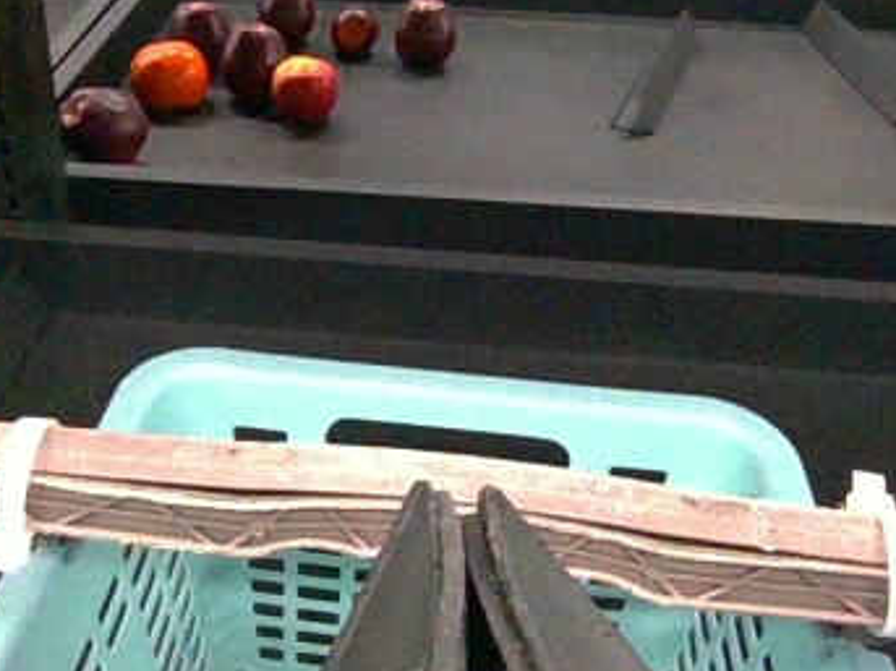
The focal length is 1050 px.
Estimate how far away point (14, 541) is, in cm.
24.3
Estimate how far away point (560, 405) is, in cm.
44.4
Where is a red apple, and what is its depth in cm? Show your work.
Pixel: (304, 79)
Edges: (305, 56), (305, 124)
Apparent size = 124 - 56 = 68 px
Real size ≈ 7.4 cm
Distance from the camera = focal length * real size / apparent size = 1050 * 7.4 / 68 = 114.3 cm
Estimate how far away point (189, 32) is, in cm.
126.2
